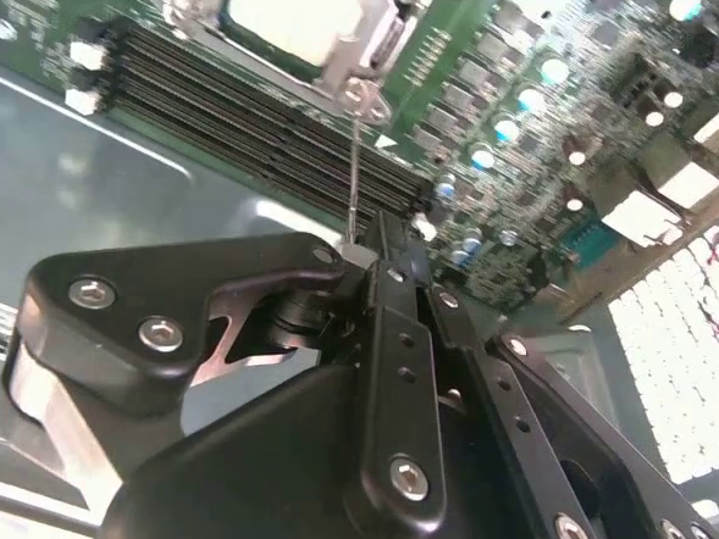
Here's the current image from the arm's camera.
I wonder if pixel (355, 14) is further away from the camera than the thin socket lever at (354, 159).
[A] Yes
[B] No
[B]
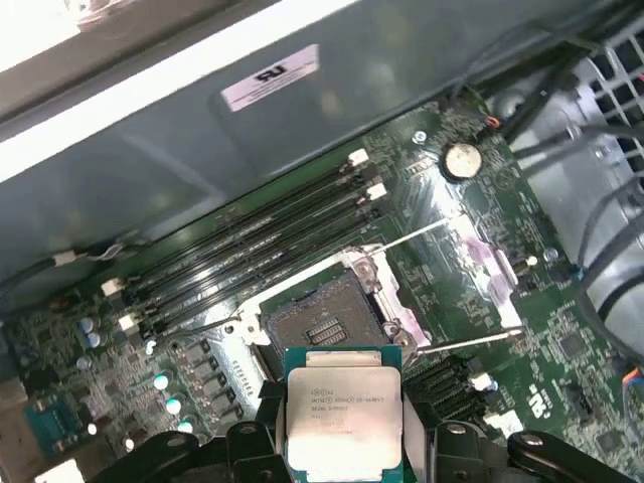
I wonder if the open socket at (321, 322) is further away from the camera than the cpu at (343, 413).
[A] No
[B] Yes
[B]
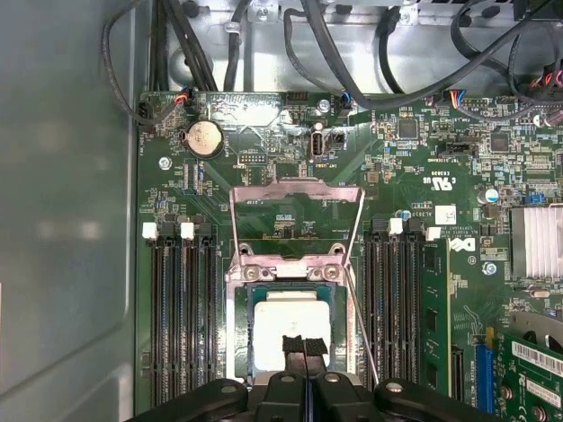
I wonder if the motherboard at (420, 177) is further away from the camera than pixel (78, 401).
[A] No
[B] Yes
[B]
